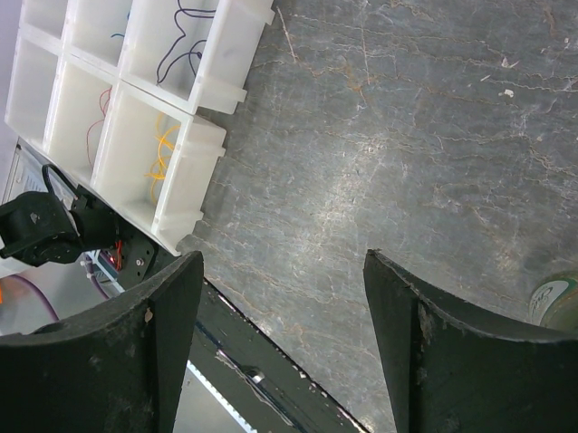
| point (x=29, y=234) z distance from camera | 16.2 inches. |
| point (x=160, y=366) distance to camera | 3.8 inches. |
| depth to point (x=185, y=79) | 17.9 inches. |
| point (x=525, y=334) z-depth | 2.5 inches. |
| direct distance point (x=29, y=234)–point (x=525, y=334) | 19.3 inches. |
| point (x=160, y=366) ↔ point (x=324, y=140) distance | 12.4 inches. |
